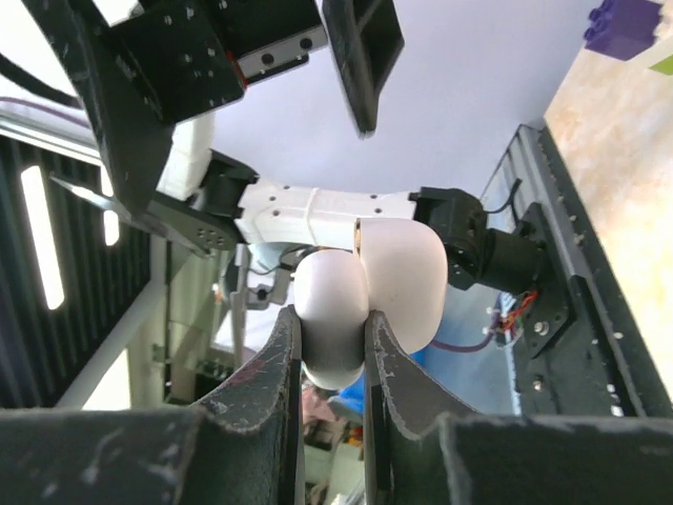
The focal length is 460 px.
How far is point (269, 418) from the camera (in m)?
0.065
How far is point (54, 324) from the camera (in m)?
3.432
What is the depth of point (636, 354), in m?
0.322
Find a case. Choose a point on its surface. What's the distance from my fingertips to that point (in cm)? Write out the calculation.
Where the fingertips would meet: at (340, 318), depth ~ 14.9 cm
Case: at (359, 289), depth ~ 12.9 cm
Ahead = object depth - fingertip depth = 12.9 - 14.9 = -2.0 cm
Right of the fingertips ~ 0.6 cm
Down from the fingertips ~ -1.1 cm
Straight-line distance = sqrt(ahead**2 + right**2 + down**2) = sqrt((-2.0)**2 + 0.6**2 + (-1.1)**2) = 2.4 cm
